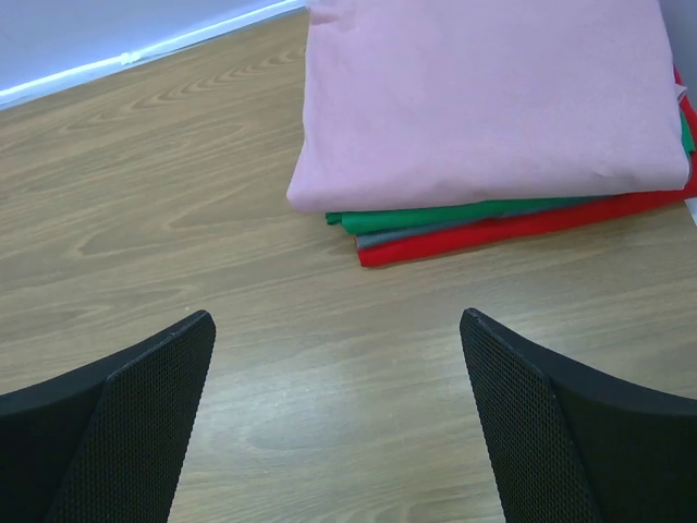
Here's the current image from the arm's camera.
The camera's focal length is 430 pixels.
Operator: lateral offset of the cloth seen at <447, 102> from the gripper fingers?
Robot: right by 0.075m
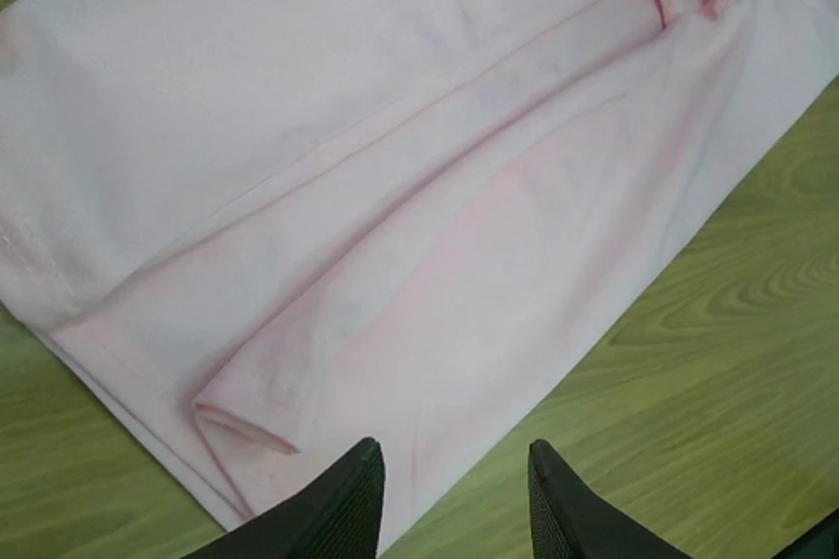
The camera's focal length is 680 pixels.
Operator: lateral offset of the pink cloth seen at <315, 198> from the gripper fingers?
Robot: left by 0.059m
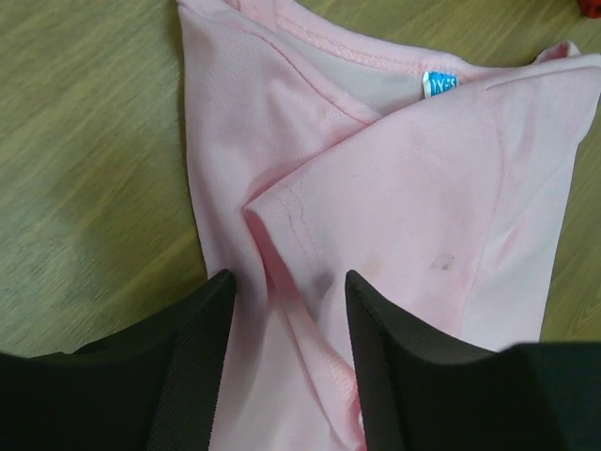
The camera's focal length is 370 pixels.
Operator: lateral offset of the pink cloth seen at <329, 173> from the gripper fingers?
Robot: right by 0.017m
